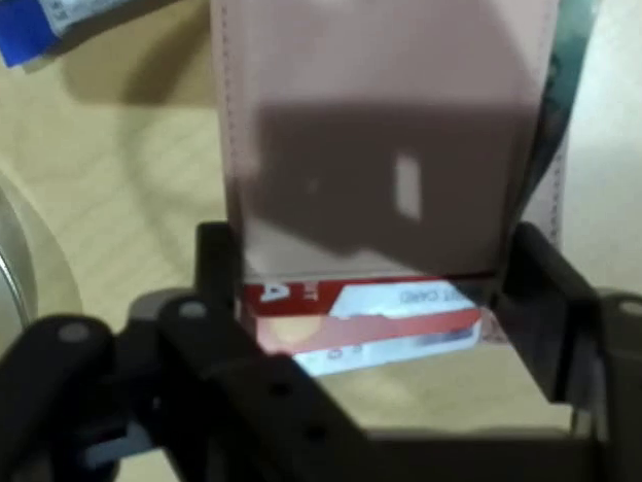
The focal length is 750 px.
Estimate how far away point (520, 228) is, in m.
0.158
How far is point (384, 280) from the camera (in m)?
0.159
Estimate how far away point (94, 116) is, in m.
0.246
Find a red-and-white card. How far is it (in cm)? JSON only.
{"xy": [367, 322], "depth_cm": 16.3}
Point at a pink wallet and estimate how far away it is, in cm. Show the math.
Pixel: (370, 61)
Edges: (220, 113), (575, 97)
Size in pixels = sqrt((575 - 220)**2 + (113 - 97)**2) = 355 px
True size ~ 6.8 cm
Depth = focal length * true size / size in pixels = 750 * 6.8 / 355 = 14.4 cm
